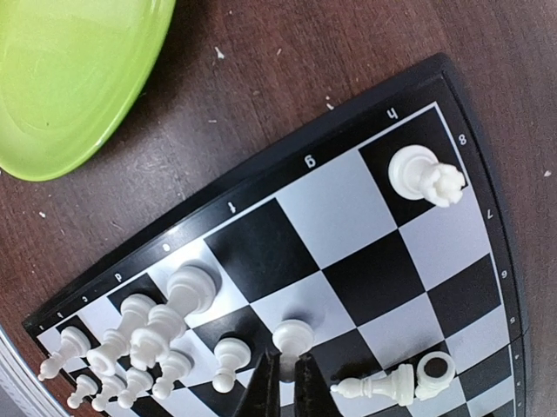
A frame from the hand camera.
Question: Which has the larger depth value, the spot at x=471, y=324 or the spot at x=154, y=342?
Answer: spot at x=471, y=324

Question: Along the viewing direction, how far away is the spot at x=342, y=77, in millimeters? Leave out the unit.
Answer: 103

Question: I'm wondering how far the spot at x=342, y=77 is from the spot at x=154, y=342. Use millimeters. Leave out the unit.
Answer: 109

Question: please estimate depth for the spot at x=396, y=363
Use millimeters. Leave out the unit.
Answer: 116

